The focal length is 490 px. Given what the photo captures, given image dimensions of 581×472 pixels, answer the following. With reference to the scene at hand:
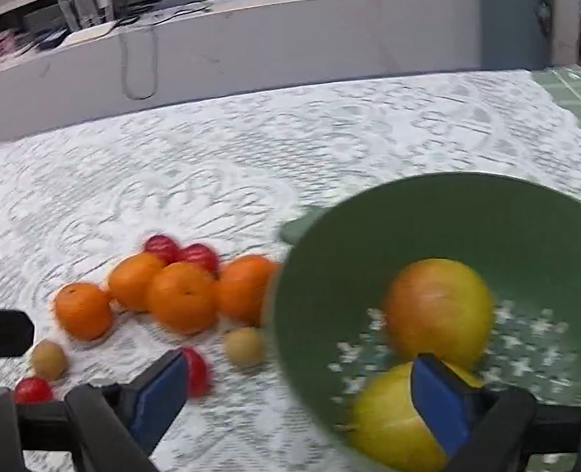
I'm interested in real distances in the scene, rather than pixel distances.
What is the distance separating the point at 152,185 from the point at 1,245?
0.18 m

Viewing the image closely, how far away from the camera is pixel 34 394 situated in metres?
0.27

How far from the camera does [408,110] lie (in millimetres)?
536

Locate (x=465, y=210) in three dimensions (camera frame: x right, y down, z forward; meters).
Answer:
(0.106, -0.016, 0.288)

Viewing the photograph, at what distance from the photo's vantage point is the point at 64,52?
1546 millimetres

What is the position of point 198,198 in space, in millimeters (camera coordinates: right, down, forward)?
(-86, -35, 456)

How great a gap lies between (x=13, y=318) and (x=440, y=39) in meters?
1.66

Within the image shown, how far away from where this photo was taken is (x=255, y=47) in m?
1.57

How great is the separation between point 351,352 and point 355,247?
2.53 inches

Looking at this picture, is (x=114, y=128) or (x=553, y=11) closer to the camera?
(x=114, y=128)

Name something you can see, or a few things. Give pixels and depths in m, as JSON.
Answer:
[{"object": "red-yellow mango", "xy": [438, 306], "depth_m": 0.242}, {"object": "TV bench", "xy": [242, 24], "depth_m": 1.522}, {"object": "green colander bowl", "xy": [559, 222], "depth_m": 0.260}, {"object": "yellow mango", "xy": [390, 420], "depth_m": 0.197}]

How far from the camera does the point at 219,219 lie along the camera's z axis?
0.43m

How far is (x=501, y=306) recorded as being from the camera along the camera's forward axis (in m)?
0.30

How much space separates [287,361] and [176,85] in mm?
1587

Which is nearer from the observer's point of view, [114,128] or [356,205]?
[356,205]

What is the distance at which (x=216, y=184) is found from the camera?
46.8 cm

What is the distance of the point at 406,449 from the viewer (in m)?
0.19

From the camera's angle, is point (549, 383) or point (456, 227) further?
point (456, 227)
